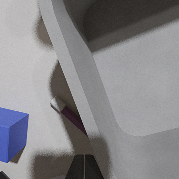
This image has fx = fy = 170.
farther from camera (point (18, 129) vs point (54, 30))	Point (18, 129).
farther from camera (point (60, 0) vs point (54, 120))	Point (54, 120).
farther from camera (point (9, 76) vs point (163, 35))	Point (9, 76).
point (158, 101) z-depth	6.4 in.
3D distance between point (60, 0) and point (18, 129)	5.1 in.
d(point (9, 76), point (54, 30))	4.8 in.
